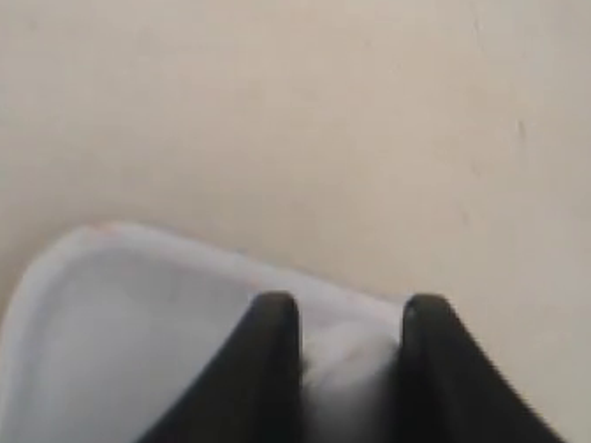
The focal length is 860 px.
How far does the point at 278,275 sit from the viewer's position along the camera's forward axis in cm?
27.1

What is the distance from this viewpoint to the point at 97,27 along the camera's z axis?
23.5cm

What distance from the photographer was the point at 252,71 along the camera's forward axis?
28.3 centimetres

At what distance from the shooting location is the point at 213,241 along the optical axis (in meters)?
0.263

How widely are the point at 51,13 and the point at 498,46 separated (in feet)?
0.878

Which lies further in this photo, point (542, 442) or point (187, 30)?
point (187, 30)

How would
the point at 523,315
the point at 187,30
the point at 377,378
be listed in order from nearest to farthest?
1. the point at 377,378
2. the point at 187,30
3. the point at 523,315

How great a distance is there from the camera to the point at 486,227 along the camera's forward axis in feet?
1.306

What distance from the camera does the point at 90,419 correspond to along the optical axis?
223 mm

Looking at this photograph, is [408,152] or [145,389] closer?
[145,389]

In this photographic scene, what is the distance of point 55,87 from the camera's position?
224 millimetres

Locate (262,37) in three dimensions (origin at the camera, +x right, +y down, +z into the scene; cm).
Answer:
(-1.1, -6.2, 28.9)

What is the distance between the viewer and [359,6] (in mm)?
336

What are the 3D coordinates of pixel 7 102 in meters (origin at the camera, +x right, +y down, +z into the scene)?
(-0.070, -0.029, 0.213)

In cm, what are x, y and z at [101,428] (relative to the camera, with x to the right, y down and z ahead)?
(-4.8, 5.0, 22.5)

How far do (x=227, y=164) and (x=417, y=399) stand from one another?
0.584 ft

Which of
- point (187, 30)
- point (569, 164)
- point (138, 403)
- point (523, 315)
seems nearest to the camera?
point (138, 403)

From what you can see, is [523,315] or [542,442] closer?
[542,442]

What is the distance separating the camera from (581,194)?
491mm

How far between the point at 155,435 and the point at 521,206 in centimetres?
36.7

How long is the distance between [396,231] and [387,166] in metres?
0.026

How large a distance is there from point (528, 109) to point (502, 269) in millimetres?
97
